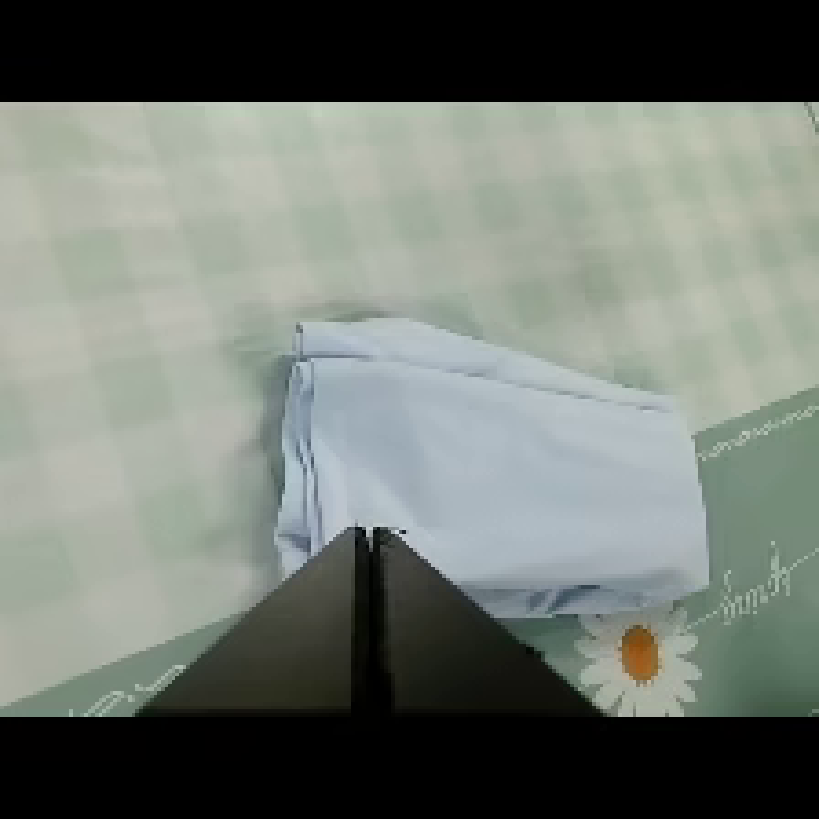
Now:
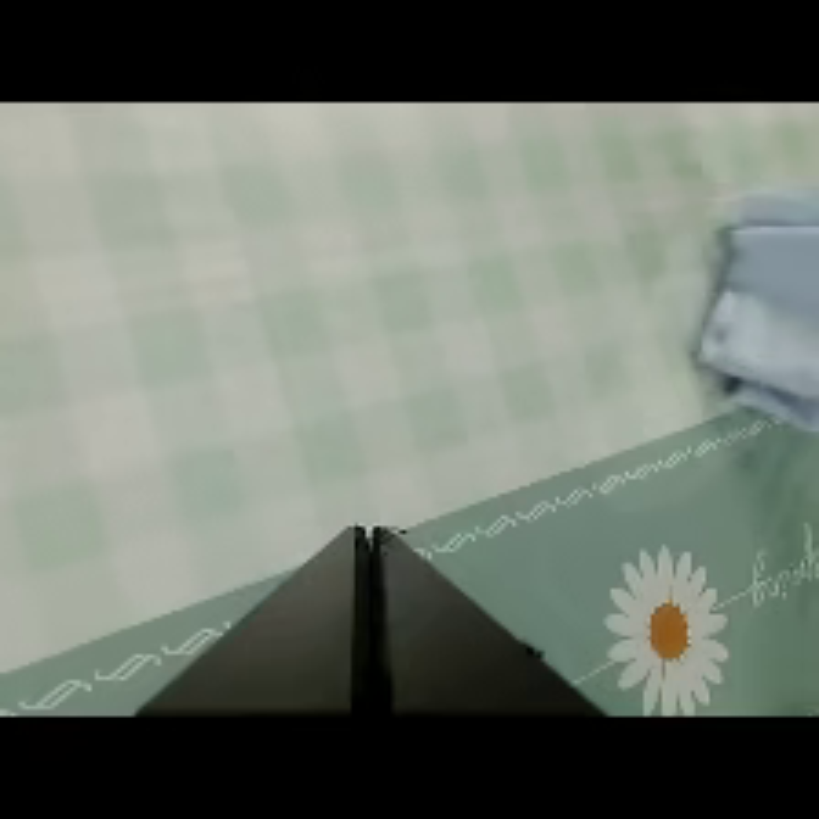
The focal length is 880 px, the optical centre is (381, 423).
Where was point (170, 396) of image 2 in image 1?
[136, 440]
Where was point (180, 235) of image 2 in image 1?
[143, 286]
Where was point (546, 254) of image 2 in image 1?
[502, 290]
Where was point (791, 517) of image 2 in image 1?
[757, 536]
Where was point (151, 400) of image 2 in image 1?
[118, 444]
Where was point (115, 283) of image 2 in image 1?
[79, 333]
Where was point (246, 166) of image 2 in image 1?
[205, 217]
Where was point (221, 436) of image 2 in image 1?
[187, 477]
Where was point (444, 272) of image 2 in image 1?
[402, 311]
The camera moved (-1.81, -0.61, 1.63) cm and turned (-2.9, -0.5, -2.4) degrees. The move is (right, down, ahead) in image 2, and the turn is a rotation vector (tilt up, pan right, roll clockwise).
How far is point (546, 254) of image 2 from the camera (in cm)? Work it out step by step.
Match in image 1: (502, 290)
Lens distortion: small
With the camera's turn undone = (502, 290) rotated by (2.9, 0.5, 2.4) degrees = (517, 249)
Parallax in x = 517 - 546 = -29 px
Pixels from centre = 517 - 381 = 136 px
Depth = (focal length * move right - pixels from centre * move ahead) / parallax = (880 * (-1.81) - 136 * 1.63) / (-29) = (-1592.8 - 221.68) / (-29) = -1814.48 / (-29) = 62.6 cm
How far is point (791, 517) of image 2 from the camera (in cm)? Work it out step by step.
Match in image 1: (757, 536)
Lens distortion: small
With the camera's turn undone = (757, 536) rotated by (2.9, 0.5, 2.4) degrees = (760, 507)
Parallax in x = 760 - 791 = -31 px
Pixels from centre = 760 - 381 = 379 px
Depth = (focal length * move right - pixels from centre * move ahead) / parallax = (880 * (-1.81) - 379 * 1.63) / (-31) = (-1592.8 - 617.77) / (-31) = -2210.57 / (-31) = 71.3 cm
